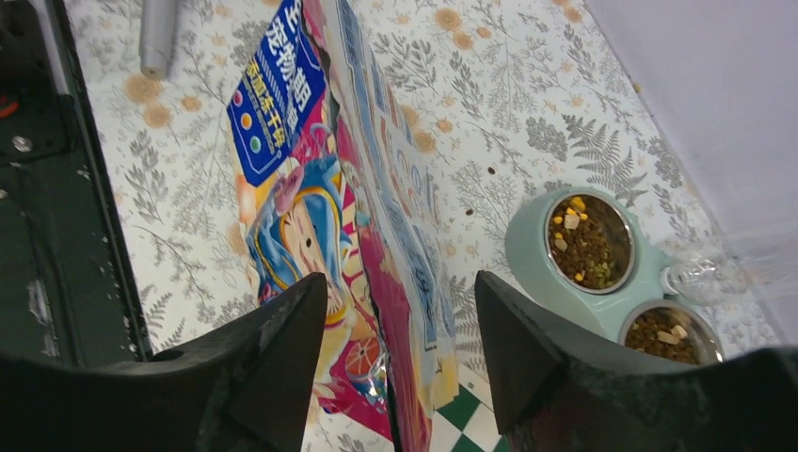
1. How far past the fingertips, in the pointing direction, is the mint-green double bowl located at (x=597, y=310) (m)? Return JSON.
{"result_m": 0.132}
2. gripper has to go left to reach the mint-green double bowl? Return JSON.
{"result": false}
